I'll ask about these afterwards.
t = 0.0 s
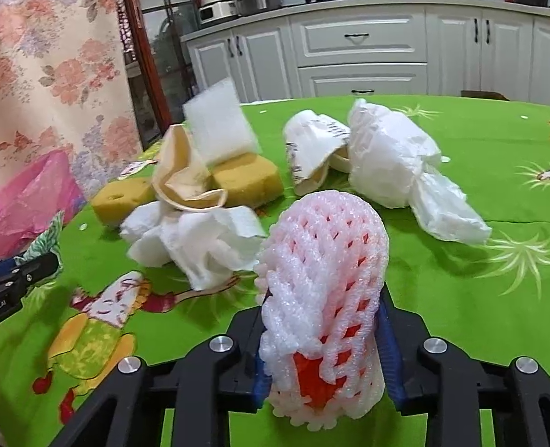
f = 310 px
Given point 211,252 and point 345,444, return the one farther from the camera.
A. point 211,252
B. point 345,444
A. point 211,252
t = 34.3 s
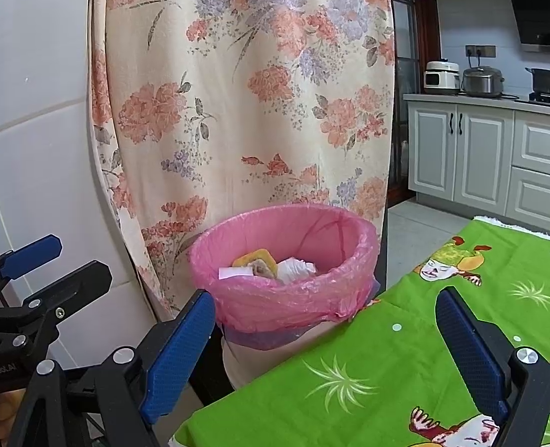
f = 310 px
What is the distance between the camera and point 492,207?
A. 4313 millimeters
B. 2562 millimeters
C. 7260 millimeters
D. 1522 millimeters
D. 1522 millimeters
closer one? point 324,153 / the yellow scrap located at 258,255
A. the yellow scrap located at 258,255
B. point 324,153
A. the yellow scrap located at 258,255
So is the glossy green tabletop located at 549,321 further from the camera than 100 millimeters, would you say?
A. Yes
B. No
A. Yes
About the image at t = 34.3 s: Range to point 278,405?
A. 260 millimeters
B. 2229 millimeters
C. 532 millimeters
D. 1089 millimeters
A. 260 millimeters
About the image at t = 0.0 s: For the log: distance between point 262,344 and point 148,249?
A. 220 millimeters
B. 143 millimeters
B. 143 millimeters
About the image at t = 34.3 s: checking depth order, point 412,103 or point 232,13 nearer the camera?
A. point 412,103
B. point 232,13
B. point 232,13
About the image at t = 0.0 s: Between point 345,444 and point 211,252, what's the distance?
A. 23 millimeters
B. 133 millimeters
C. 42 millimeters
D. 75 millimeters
B. 133 millimeters
